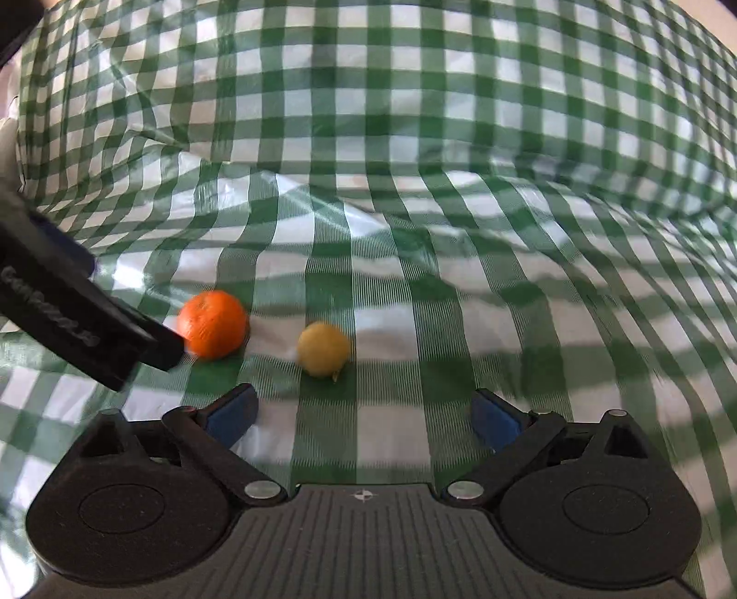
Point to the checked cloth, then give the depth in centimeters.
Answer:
[414,138], 34.9 centimeters

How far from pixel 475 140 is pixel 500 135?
0.030 metres

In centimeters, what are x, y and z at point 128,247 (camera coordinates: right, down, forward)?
(-19.6, -5.1, 23.1)

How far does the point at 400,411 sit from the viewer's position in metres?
0.150

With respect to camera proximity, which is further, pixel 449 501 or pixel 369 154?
pixel 369 154

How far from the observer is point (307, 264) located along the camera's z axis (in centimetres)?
21.0

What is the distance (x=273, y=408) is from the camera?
0.479 ft

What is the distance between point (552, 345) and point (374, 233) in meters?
0.141

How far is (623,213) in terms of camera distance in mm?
338

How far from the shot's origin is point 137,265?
213 mm

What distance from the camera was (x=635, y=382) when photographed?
0.144 meters

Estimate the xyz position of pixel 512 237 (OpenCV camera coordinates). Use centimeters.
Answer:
(12.0, -5.9, 26.2)

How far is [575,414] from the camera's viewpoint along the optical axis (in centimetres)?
14.1

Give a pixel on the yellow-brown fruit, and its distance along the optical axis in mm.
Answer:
(323, 348), 158 mm

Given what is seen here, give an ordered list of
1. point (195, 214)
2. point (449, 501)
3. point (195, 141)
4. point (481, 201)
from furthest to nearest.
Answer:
1. point (195, 141)
2. point (481, 201)
3. point (195, 214)
4. point (449, 501)

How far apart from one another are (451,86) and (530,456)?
380 mm

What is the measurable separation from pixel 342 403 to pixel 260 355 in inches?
1.98

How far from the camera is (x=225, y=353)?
164 millimetres

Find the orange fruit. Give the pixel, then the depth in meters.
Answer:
[212, 330], 0.155 meters

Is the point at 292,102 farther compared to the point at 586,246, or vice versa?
the point at 292,102
